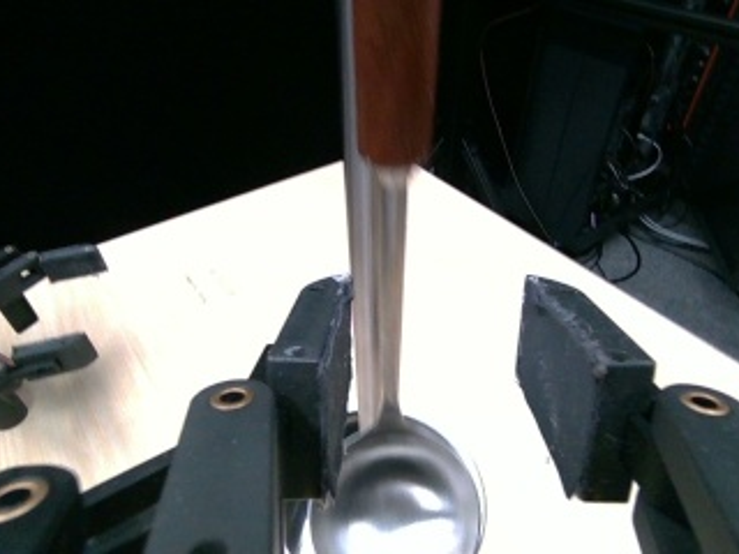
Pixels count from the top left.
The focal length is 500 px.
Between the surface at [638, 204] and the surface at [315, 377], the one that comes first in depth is the surface at [315, 377].
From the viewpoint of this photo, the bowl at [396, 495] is 338 millimeters away.
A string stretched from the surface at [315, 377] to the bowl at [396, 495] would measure 300 millimeters.
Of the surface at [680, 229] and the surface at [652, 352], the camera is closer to the surface at [652, 352].
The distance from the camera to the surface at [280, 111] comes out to 1015 millimeters.
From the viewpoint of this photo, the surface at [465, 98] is 1361 millimeters away.
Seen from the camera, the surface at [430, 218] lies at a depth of 592 millimeters.
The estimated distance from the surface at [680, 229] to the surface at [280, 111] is 1449 millimeters.
